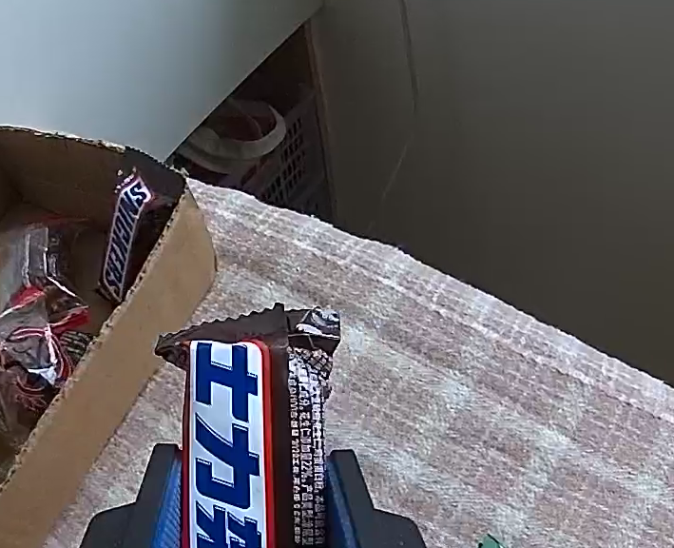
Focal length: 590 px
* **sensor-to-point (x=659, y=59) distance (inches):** 18.2
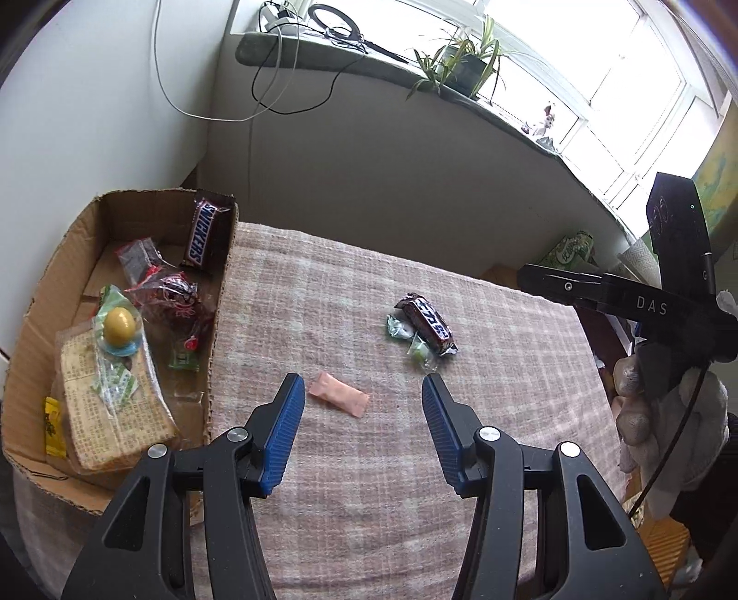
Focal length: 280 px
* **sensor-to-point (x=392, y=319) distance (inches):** 11.4
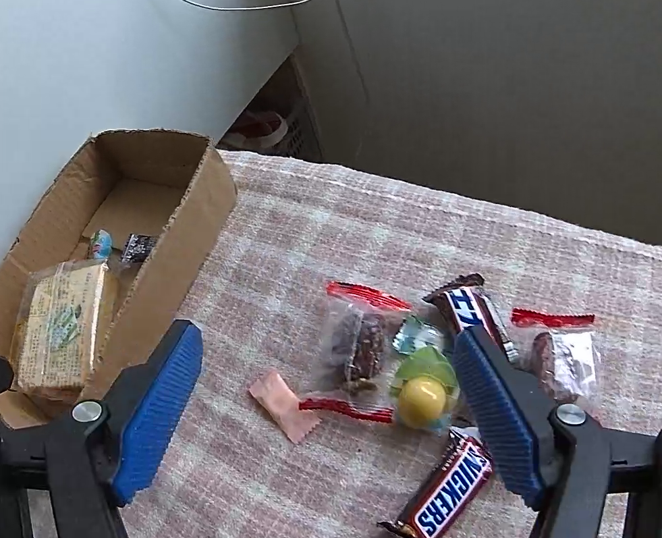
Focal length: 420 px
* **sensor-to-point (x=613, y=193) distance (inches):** 24.4
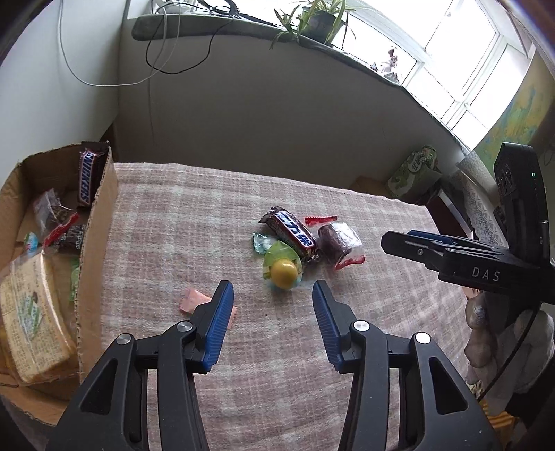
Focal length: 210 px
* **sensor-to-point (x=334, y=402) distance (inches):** 6.1
